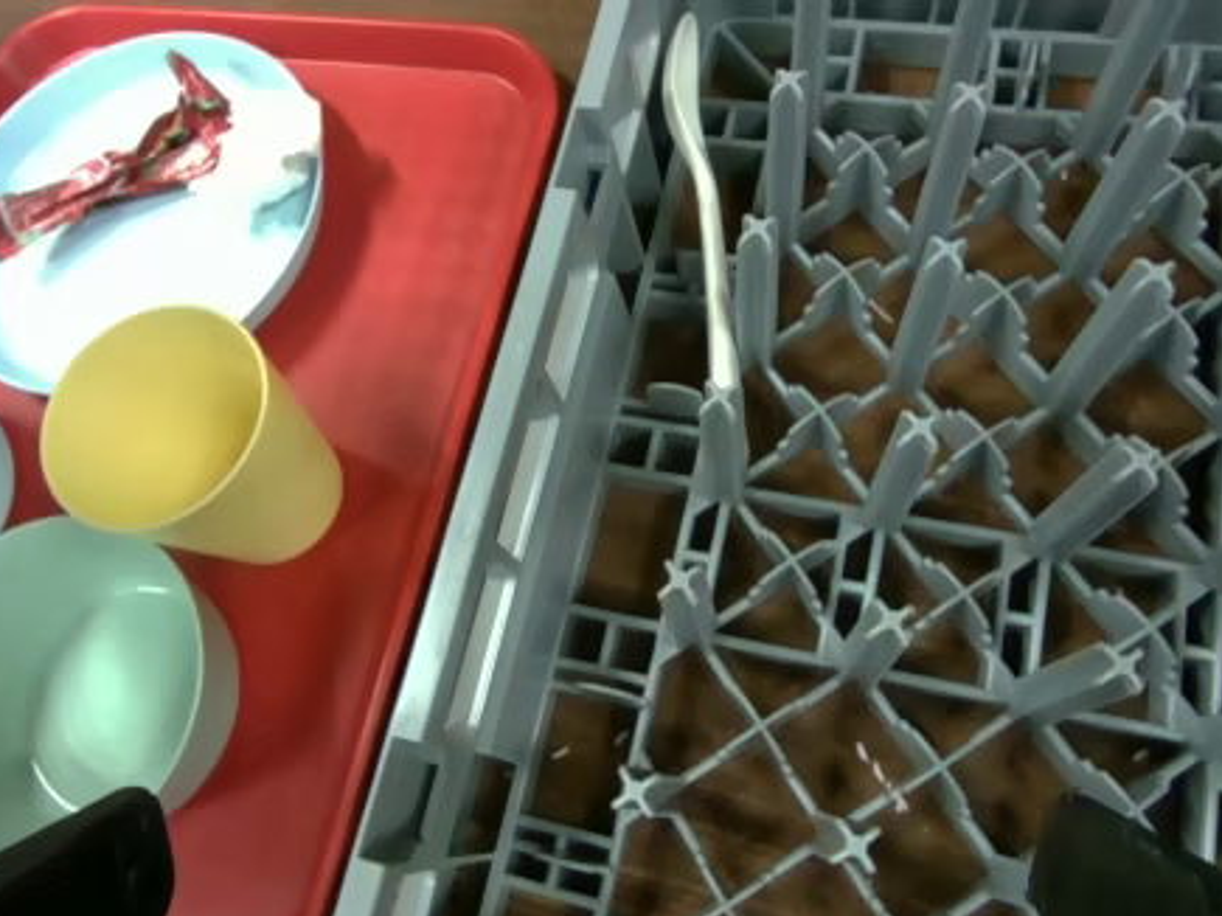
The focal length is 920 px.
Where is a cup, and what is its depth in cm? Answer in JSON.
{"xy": [189, 453], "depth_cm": 32.4}
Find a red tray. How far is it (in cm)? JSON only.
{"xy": [436, 94], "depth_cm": 40.7}
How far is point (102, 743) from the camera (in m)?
0.34
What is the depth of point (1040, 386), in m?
0.31
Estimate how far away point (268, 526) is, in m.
0.31
